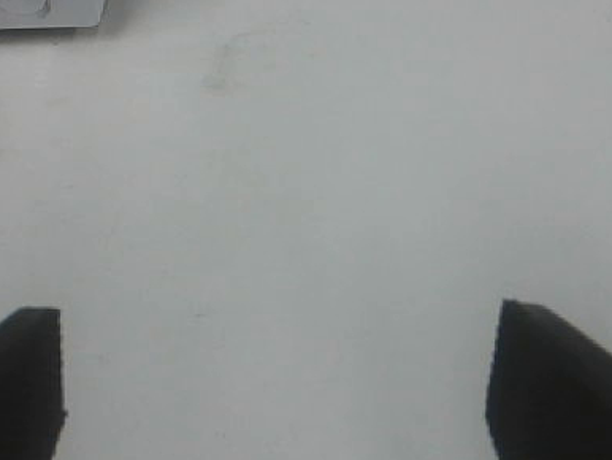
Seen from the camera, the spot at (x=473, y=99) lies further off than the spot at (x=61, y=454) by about 5.0 inches.
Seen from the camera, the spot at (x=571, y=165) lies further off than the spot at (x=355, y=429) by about 3.5 inches.
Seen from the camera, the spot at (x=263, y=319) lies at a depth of 15.8 inches.
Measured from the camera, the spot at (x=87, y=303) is 16.0 inches away.
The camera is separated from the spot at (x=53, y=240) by 16.8 inches.
